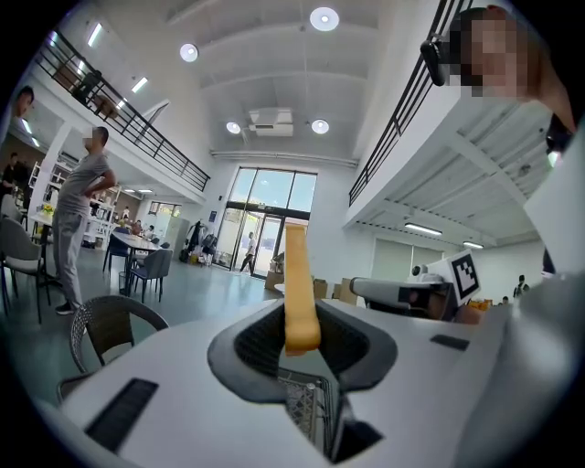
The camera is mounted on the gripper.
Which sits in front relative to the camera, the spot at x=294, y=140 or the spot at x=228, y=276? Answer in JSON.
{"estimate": "spot at x=228, y=276"}
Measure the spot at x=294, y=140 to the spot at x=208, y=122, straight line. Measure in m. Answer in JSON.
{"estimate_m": 3.60}
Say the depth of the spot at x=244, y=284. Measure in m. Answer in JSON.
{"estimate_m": 3.64}
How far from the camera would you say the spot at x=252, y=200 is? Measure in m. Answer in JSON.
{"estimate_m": 5.18}
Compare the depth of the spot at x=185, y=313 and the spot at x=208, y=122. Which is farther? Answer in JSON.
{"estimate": "spot at x=208, y=122"}
